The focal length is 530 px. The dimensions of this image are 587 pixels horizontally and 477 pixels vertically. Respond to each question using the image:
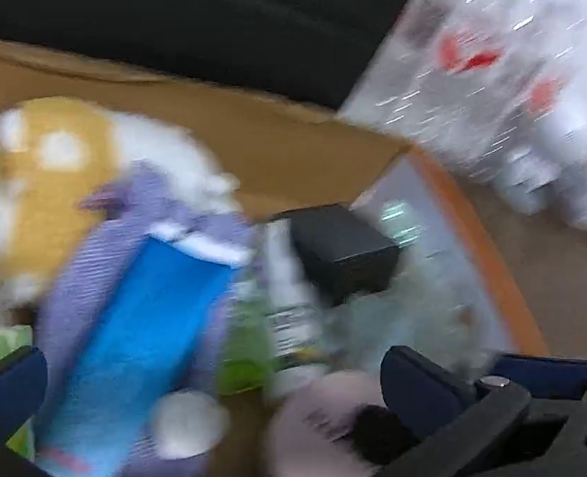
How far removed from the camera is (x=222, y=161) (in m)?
0.314

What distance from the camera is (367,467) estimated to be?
0.174 m

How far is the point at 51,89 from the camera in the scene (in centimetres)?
24.2

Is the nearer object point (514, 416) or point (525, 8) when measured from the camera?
point (514, 416)

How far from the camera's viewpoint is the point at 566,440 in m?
0.073

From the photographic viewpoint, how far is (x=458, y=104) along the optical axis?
471 mm

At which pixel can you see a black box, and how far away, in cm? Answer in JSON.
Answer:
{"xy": [341, 249], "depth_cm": 27.4}

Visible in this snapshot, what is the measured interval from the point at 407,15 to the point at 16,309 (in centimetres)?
37.2

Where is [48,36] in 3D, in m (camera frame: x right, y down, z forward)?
(-0.126, -0.106, 0.239)

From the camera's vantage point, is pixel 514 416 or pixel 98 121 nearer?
pixel 514 416

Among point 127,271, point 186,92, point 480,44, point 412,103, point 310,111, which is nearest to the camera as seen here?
point 127,271

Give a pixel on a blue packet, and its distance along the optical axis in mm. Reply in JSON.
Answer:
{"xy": [144, 347], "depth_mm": 191}

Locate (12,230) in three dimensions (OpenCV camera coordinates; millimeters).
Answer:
(-107, -3, 180)

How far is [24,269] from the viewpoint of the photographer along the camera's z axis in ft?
0.595

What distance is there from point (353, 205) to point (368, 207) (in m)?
0.012

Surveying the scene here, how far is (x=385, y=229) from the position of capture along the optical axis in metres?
0.308

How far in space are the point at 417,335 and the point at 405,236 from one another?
6.6 centimetres

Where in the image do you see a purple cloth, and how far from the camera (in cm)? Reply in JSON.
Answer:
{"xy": [151, 200], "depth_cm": 22.2}

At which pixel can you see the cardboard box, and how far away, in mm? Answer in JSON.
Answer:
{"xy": [151, 87], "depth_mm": 262}

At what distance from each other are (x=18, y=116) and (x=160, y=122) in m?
0.090

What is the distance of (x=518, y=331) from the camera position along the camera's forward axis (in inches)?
10.27
